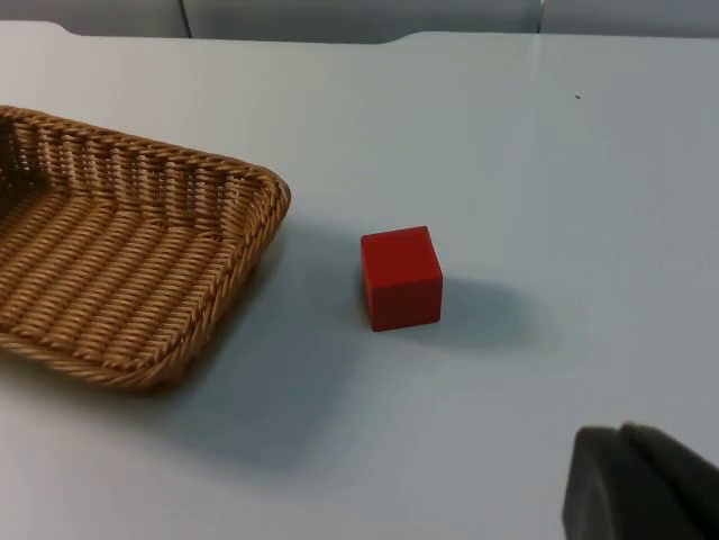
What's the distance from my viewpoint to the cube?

46.8 cm

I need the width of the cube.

5.2 cm

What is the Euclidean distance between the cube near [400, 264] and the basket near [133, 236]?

22.5 cm

